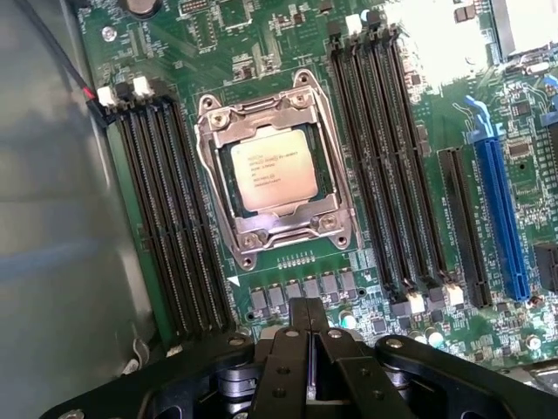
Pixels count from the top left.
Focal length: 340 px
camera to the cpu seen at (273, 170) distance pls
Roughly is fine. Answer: approximately 19 centimeters
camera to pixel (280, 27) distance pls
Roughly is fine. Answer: approximately 19 centimeters
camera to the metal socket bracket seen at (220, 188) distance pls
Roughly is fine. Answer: approximately 20 centimeters
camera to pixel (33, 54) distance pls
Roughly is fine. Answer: approximately 16 centimeters
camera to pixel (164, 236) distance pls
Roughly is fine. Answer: approximately 20 centimeters
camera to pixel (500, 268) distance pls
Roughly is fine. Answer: approximately 19 centimeters
